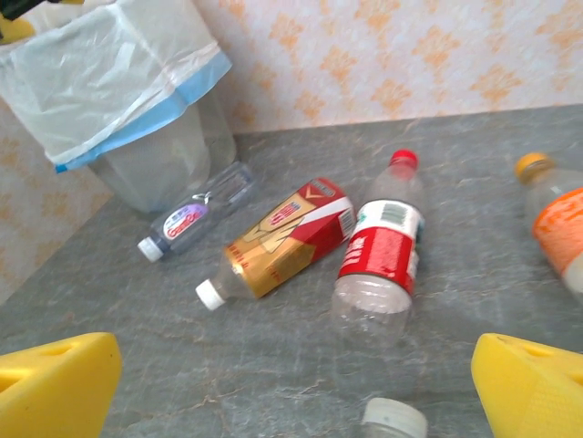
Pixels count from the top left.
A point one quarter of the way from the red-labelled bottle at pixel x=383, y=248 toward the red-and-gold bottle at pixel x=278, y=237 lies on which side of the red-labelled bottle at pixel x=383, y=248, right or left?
Left

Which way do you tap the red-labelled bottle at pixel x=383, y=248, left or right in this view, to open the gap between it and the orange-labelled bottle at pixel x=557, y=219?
Left

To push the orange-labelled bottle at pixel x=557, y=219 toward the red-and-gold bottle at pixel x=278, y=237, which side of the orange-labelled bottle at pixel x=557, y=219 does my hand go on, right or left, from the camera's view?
Right

